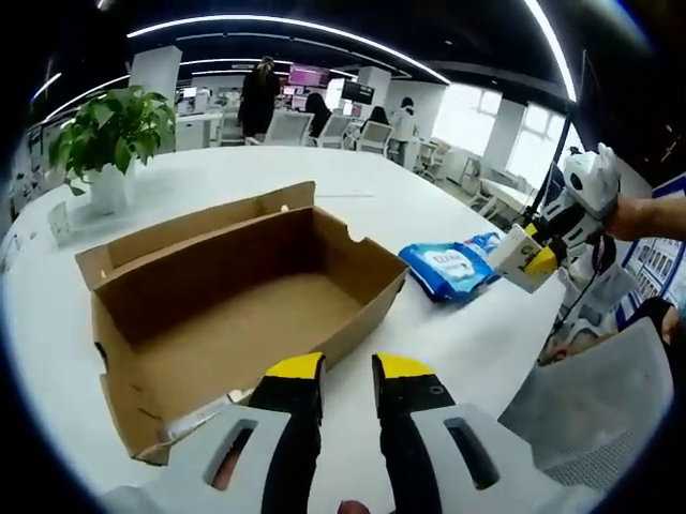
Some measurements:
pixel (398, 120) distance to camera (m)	3.035
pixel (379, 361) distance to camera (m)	0.098
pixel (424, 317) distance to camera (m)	0.297
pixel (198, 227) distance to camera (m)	0.309
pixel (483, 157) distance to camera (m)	3.962
